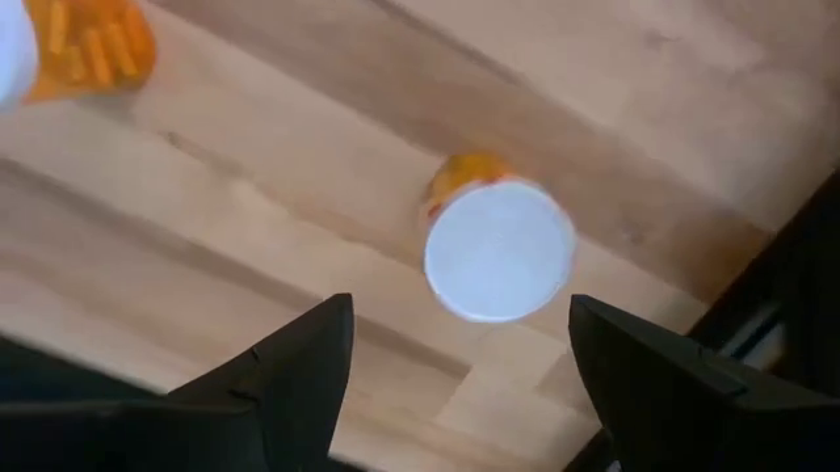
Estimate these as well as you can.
(1) In the camera image, which side of the white cap near <500, 243> is the gripper on: left or right?
Solution: left
(2) what's the camera-frame offset from the bottle near <76, 43> to the white cap near <500, 243> (left/right, up/down, forward/back)? Report lengths in cm.
Solution: right: 14.7, down: 7.1, back: 2.2
